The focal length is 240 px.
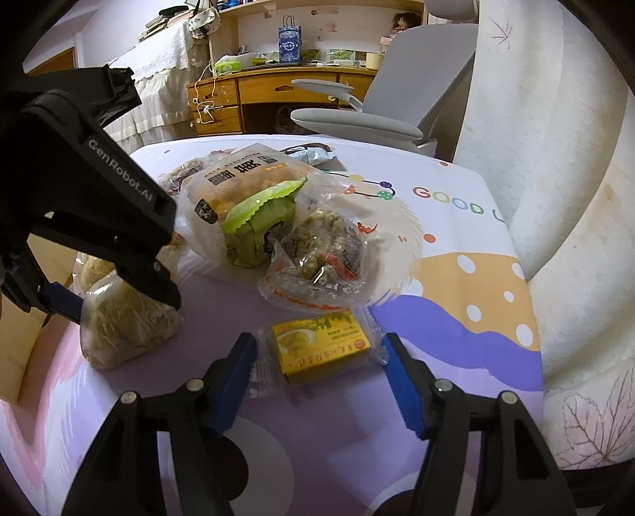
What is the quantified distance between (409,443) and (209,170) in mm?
223

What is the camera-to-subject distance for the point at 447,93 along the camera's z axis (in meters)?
0.337

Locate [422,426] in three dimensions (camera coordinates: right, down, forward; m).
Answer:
(0.033, 0.048, 0.061)

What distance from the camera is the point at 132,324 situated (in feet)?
0.364

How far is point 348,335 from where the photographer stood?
0.365ft

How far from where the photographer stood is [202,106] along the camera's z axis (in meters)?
0.951

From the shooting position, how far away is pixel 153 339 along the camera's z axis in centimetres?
12.0

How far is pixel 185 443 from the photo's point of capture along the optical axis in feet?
0.152

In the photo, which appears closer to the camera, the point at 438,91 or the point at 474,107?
the point at 474,107

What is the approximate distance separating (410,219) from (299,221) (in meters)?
0.106

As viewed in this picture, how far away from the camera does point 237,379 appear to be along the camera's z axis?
8.7 centimetres

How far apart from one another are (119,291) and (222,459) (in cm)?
11.0

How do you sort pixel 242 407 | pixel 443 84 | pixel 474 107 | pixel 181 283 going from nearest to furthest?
pixel 242 407
pixel 181 283
pixel 474 107
pixel 443 84

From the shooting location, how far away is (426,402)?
67mm

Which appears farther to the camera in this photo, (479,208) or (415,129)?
(415,129)

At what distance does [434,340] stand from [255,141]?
1.109ft

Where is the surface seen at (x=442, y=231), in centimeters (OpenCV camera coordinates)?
(10.5, -3.6, 18.6)
